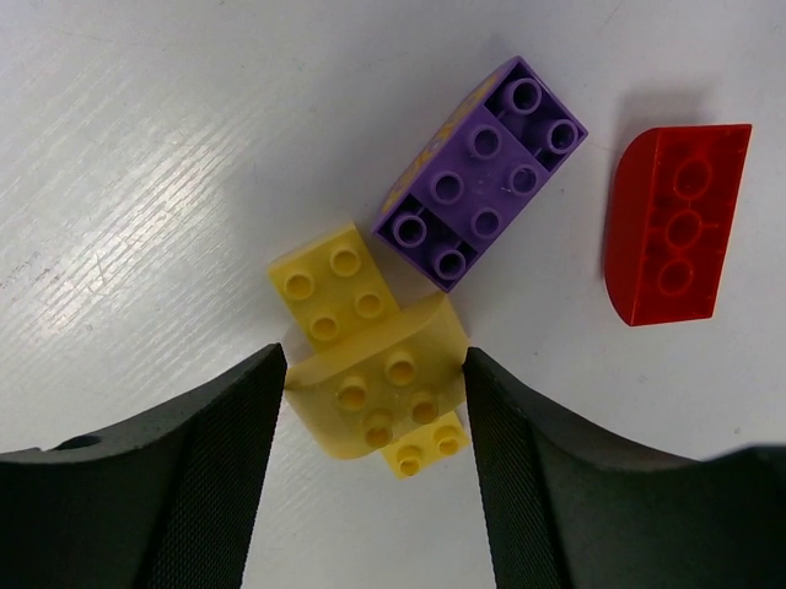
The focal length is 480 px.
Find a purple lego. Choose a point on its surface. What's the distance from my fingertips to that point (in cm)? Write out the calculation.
Where the fingertips would meet: at (372, 354), depth ≈ 14.9 cm
Purple lego: at (511, 134), depth ≈ 13.4 cm
Forward = object depth - fingertip depth = 13.4 - 14.9 = -1.5 cm
Right of the fingertips ≈ 4.0 cm
Down from the fingertips ≈ -6.3 cm
Total distance = √(forward² + right² + down²) = √((-1.5)² + 4.0² + (-6.3)²) = 7.6 cm
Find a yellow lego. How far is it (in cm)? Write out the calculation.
Position in the image: (334, 291)
Opposite edges: (308, 244), (356, 333)
Apparent size = √((356 - 308)² + (333 - 244)²) = 101 px
True size ≈ 3.1 cm
Depth = focal length × true size / apparent size = 480 × 3.1 / 101 = 14.7 cm
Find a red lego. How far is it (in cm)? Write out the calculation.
Position in the image: (678, 178)
Opposite edges: (647, 324), (688, 126)
Apparent size = √((688 - 647)² + (324 - 126)²) = 202 px
True size ≈ 6.2 cm
Depth = focal length × true size / apparent size = 480 × 6.2 / 202 = 14.7 cm
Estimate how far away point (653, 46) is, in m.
0.15
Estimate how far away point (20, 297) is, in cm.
14.5
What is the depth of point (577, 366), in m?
0.19
